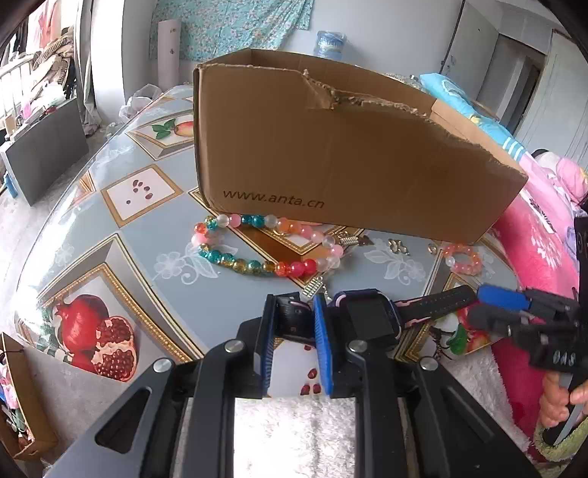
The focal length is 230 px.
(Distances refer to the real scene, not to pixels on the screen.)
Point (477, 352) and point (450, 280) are 76 millimeters apart.
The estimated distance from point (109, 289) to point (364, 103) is 207 millimeters.
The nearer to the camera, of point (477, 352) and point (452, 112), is point (477, 352).
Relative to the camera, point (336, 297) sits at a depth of 141 millimeters.
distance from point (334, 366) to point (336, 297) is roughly 73 millimeters
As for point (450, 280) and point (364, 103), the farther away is point (450, 280).
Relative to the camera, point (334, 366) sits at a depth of 70 millimeters.
